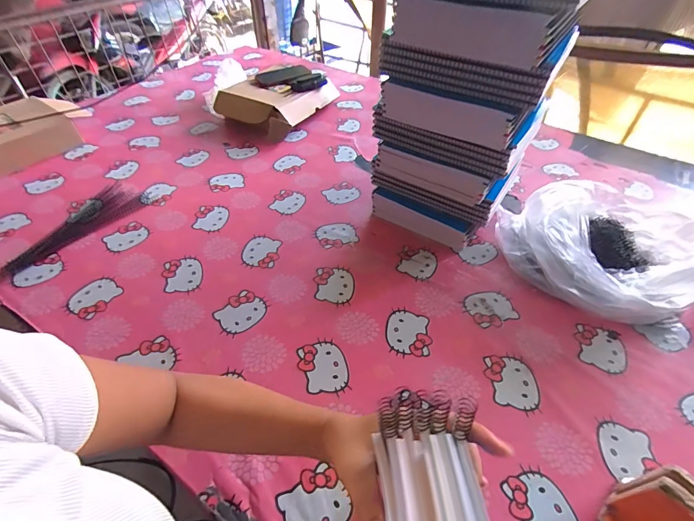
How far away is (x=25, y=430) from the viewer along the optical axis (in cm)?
18.3

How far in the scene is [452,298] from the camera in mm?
632

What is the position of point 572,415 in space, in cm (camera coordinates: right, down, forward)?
(31.3, 21.5, 50.0)

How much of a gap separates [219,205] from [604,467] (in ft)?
2.614

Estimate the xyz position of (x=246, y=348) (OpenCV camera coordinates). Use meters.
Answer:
(-0.157, 0.137, 0.560)

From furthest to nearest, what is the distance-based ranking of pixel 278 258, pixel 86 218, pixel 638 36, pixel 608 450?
1. pixel 638 36
2. pixel 86 218
3. pixel 278 258
4. pixel 608 450

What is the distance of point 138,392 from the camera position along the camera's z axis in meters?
0.300

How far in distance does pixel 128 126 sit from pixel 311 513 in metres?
1.111

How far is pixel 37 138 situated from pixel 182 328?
0.721 meters

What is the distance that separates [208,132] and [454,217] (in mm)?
759

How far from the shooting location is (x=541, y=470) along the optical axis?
45.0cm

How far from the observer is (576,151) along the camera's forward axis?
0.982 metres

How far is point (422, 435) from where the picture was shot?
9.45 inches

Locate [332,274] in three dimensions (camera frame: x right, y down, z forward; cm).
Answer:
(-2.6, 2.5, 66.6)

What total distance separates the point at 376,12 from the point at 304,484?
1.544 m

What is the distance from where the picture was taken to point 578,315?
0.605 metres

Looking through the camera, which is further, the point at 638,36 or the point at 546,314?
the point at 638,36

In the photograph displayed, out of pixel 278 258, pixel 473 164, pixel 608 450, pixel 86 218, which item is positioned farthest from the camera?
pixel 86 218

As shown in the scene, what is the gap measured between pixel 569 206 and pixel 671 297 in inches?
7.73

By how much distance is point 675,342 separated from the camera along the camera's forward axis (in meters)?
0.577

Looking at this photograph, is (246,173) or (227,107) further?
(227,107)

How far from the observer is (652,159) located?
96.2cm

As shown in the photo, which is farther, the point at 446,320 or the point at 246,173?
the point at 246,173
